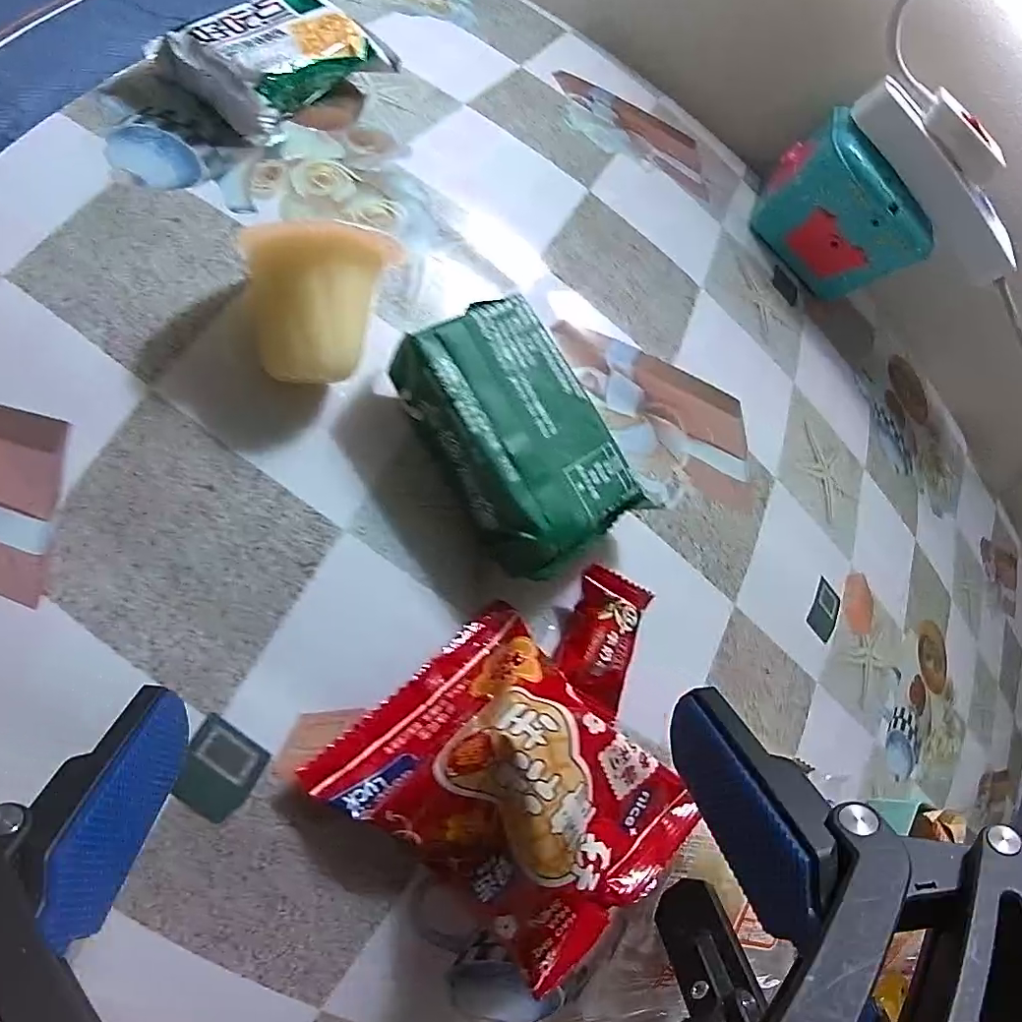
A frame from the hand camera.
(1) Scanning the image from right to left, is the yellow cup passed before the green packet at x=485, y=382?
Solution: no
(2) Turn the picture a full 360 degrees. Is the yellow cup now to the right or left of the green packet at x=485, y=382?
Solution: left
